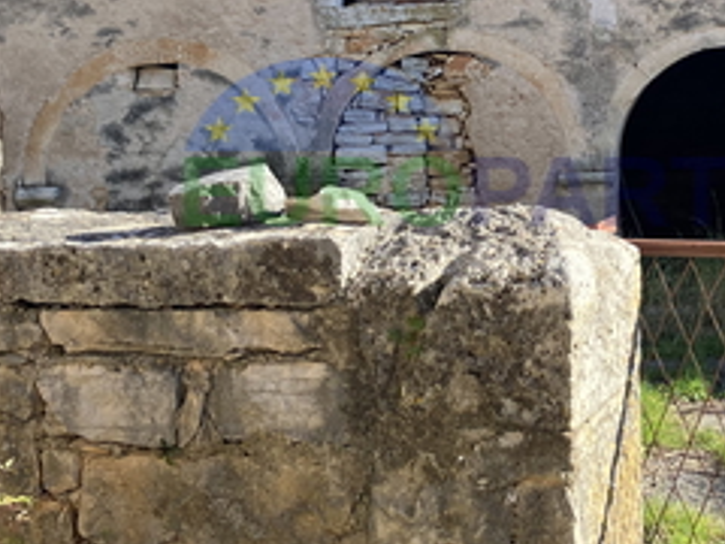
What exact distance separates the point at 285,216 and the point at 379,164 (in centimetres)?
648

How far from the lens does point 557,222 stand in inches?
119

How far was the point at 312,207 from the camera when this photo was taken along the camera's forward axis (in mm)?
3103

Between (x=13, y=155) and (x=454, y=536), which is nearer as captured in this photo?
(x=454, y=536)

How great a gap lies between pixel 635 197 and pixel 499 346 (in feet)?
29.4

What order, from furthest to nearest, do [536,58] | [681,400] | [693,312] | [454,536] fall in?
[536,58] > [693,312] > [681,400] > [454,536]

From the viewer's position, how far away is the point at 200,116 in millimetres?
9818

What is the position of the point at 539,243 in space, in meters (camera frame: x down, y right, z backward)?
(-0.06, 0.40, -2.82)

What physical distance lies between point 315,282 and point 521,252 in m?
0.45

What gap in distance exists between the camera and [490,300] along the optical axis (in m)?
2.71

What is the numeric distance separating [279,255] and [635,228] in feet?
26.2

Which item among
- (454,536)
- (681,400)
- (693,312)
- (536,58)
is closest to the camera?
(454,536)

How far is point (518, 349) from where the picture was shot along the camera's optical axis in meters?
2.70

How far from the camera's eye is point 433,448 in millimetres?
2794

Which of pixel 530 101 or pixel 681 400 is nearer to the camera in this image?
pixel 681 400

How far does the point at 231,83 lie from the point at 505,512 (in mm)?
7372

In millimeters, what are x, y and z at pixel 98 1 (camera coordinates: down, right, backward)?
(-2068, -1983, -9893)

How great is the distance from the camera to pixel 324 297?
2.83 meters

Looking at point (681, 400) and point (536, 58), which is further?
point (536, 58)

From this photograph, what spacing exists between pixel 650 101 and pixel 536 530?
34.7 feet

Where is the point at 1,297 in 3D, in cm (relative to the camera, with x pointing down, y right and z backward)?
(5, -82, -313)

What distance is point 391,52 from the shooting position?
9.52 m

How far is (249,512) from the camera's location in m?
2.98
